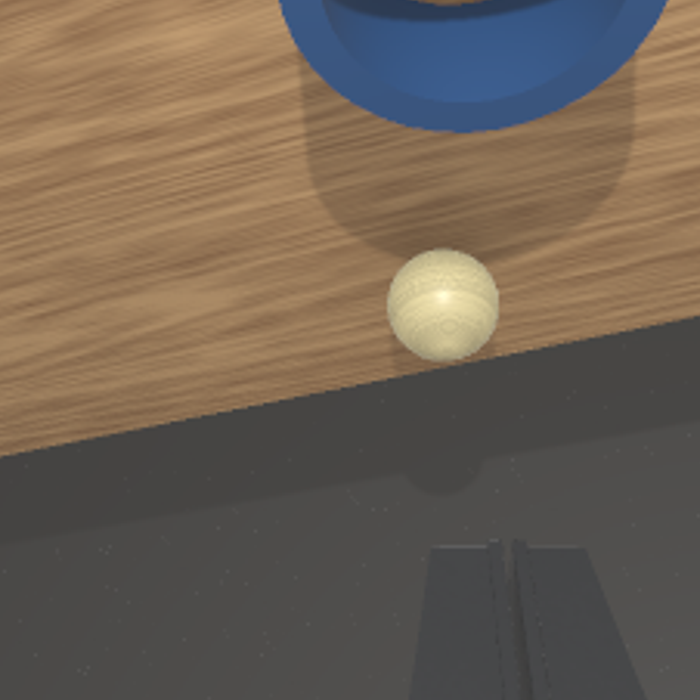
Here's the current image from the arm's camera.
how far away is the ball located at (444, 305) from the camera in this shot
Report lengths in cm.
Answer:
33.3 centimeters.
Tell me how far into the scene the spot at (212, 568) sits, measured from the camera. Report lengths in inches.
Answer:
29.5 inches.
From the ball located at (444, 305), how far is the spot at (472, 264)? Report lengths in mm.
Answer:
21 millimeters.
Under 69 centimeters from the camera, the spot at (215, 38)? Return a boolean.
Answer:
True
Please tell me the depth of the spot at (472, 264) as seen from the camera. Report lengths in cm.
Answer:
34.2 centimeters.
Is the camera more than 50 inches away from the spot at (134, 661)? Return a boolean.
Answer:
False
